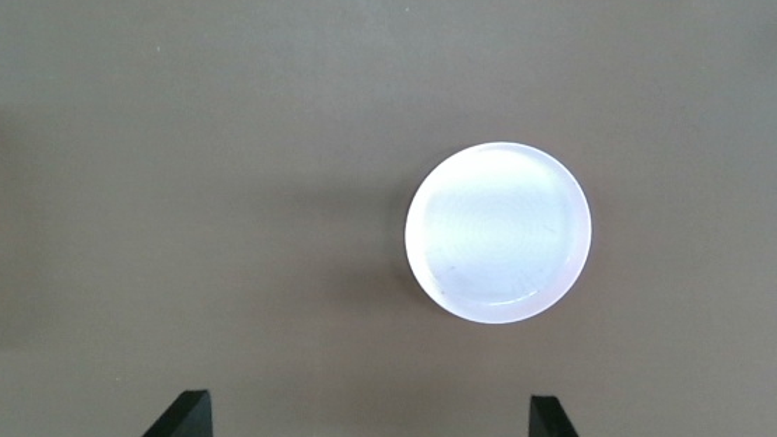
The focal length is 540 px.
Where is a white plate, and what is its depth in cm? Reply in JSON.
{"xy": [499, 216], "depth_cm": 55.0}
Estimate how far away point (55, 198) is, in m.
0.544
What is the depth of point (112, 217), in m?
0.549
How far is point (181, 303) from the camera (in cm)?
56.7
